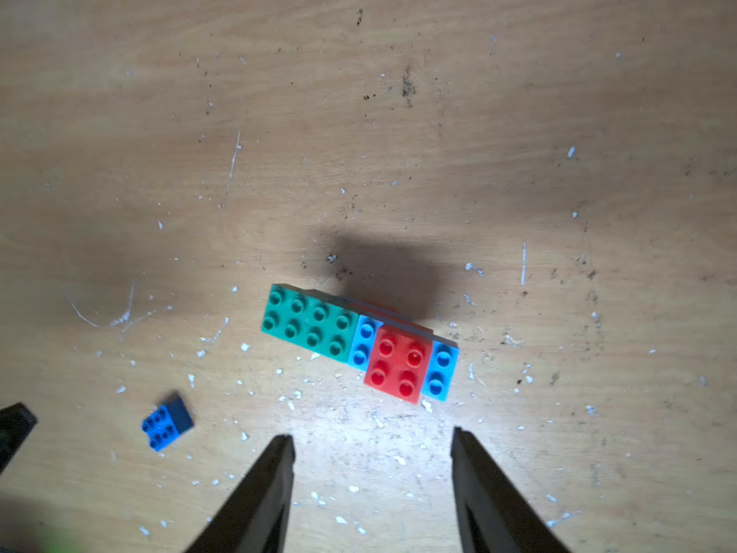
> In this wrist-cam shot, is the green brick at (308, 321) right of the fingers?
Nope
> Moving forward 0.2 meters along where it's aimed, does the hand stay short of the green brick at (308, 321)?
Nope
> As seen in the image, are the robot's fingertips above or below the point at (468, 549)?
Above
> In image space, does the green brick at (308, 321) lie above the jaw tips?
Yep
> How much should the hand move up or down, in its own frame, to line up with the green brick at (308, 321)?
Down: 0.027 meters
